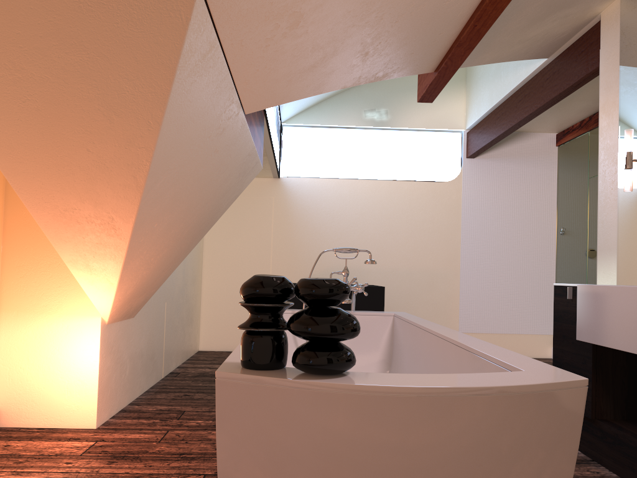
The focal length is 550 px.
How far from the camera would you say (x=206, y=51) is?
1645 millimetres

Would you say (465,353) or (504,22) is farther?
(504,22)

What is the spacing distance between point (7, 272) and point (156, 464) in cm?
136

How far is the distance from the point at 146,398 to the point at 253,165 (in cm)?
173

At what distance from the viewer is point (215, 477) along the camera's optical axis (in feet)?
7.66

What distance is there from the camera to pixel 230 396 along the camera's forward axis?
1158 mm

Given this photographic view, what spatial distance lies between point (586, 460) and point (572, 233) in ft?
11.8

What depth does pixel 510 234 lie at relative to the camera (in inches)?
241

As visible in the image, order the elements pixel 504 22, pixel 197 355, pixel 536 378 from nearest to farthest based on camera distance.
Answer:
pixel 536 378 < pixel 504 22 < pixel 197 355

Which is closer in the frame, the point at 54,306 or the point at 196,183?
the point at 196,183

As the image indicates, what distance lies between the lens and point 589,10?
3.29m

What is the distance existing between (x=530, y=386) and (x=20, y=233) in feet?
9.14

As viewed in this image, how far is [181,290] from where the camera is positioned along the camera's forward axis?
4994 mm

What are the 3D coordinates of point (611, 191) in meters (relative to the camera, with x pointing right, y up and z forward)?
(1.70, 0.40, 3.20)

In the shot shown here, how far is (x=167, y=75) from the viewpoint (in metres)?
1.58

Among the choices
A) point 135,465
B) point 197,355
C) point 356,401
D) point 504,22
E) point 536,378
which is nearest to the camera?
point 356,401

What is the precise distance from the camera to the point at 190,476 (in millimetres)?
2339

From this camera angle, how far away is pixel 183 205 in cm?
263

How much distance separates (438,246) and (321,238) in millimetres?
1303

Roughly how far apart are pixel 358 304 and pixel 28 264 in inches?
109

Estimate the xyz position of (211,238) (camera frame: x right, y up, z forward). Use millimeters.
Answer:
(-1169, 250, 6007)

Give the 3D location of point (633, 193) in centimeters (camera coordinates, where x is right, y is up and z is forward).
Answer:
(169, 36, 296)

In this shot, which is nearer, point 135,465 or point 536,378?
point 536,378
